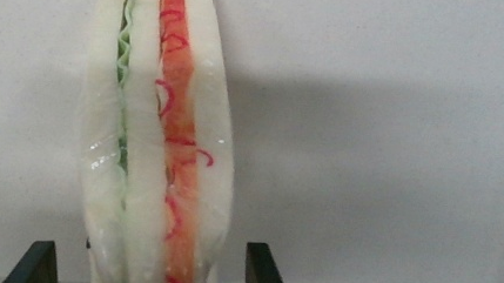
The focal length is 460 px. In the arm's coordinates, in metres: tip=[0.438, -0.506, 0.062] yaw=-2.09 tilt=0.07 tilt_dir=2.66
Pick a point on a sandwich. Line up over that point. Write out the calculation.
Sandwich: at (155, 167)
Where the gripper would land: (153, 258)
Gap right in the image ≈ 0.001 m
Gap up in the image ≈ 0.038 m
Image right, in the arm's axes = (cos(yaw), sin(yaw)) = (cos(-2.09), sin(-2.09)) = (-0.496, -0.868)
Image up, in the arm's axes = (-sin(yaw), cos(yaw)) = (0.868, -0.496)
Move = gap right × image right + gap up × image up = 0.001 × (-0.496, -0.868) + 0.038 × (0.868, -0.496) = (0.032, -0.020) m
New position = tip + move = (0.438, -0.506) + (0.032, -0.020) = (0.470, -0.526) m
Length of the move = √(0.032² + (-0.020)²) = 0.038 m
Lined up before the move (within 0.02 m)? 0.038 ≥ 0.02, so no
